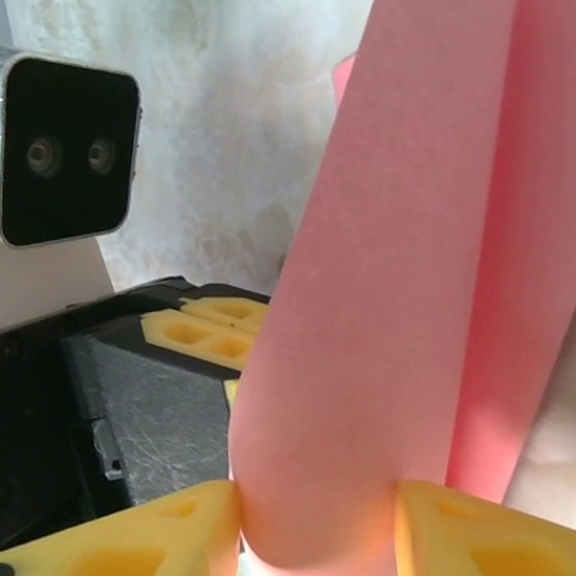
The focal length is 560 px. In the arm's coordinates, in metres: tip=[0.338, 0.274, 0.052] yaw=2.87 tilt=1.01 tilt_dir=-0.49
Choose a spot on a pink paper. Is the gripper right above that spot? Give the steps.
Pink paper: at (345, 410)
Where the gripper would land: (470, 443)
Offset right in the image ≈ 0.003 m
Offset up in the image ≈ 0.018 m
Image right, in the arm's axes = (cos(yaw), sin(yaw)) = (cos(2.87), sin(2.87)) = (-0.963, 0.268)
Image up, in the arm's axes = (-sin(yaw), cos(yaw)) = (-0.268, -0.963)
Move = offset right × image right + offset up × image up = 0.003 × (-0.963, 0.268) + 0.018 × (-0.268, -0.963) = (-0.008, -0.017) m
Target = tip + move = (0.338, 0.274) + (-0.008, -0.017) = (0.330, 0.257) m
Length of the move = √((-0.008)² + (-0.017)²) = 0.019 m
Lined up (within 0.02 m)? 0.019 < 0.02, so yes
